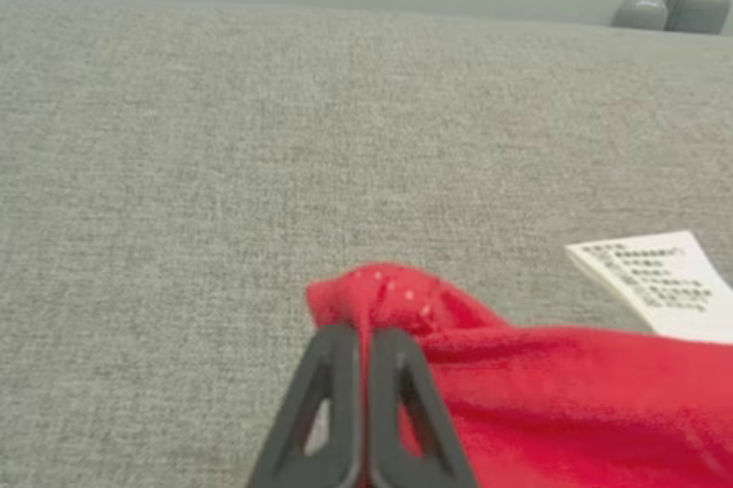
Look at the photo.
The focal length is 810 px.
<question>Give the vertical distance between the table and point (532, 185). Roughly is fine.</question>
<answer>0 cm.</answer>
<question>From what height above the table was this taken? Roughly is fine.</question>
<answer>12 cm.</answer>
